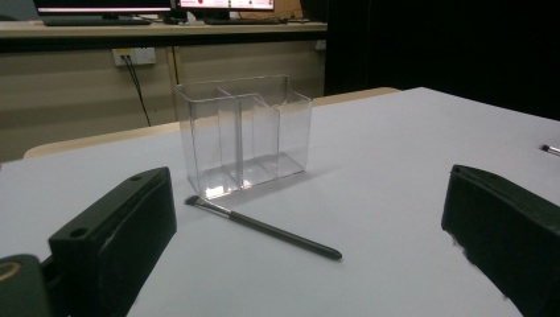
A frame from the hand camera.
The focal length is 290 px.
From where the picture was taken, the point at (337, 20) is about 55.2 inches away.
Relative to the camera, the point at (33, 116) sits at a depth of 46.2 inches.
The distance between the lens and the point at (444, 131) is 18.4 inches.
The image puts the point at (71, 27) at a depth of 47.0 inches.
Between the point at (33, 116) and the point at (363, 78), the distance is 61.6 inches.
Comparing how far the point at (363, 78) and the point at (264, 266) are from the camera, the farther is the point at (363, 78).
